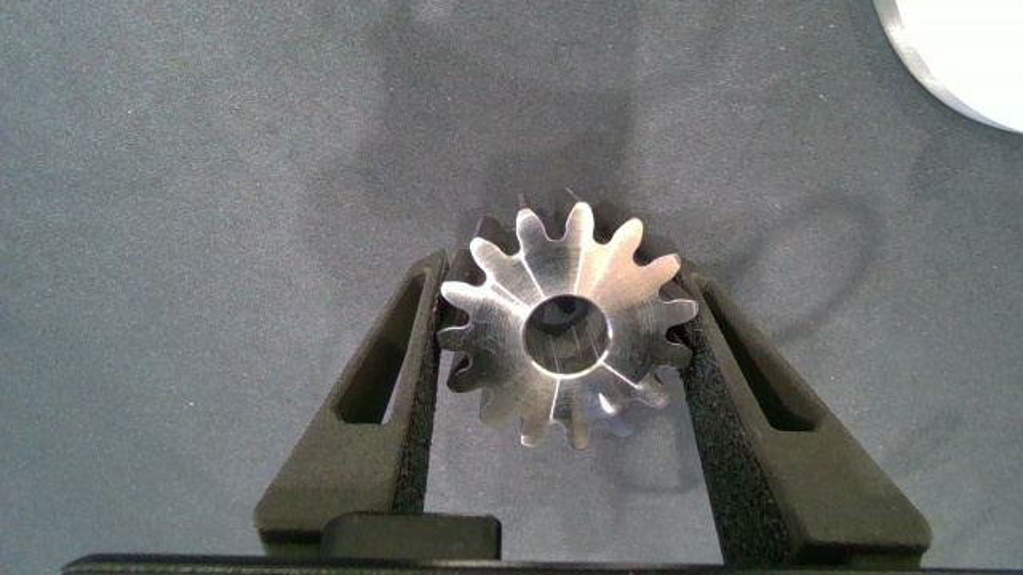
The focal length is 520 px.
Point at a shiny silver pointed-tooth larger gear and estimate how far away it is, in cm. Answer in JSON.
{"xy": [566, 345], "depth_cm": 11.8}
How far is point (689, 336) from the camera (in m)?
0.103
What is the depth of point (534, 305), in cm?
10.2
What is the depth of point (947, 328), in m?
0.162
